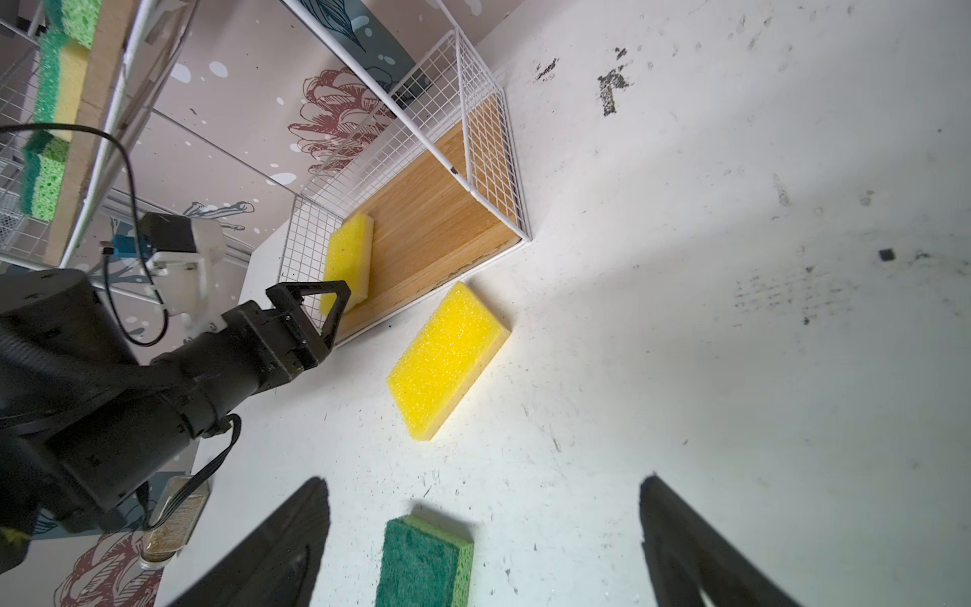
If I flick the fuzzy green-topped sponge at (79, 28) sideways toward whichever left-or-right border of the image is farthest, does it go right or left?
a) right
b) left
a

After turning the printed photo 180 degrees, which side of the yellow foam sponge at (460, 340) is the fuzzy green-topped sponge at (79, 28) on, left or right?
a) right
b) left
a

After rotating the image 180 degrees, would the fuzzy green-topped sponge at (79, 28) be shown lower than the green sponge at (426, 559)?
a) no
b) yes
b

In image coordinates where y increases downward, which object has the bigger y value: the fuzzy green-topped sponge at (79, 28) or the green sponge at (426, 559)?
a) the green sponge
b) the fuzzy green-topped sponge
a

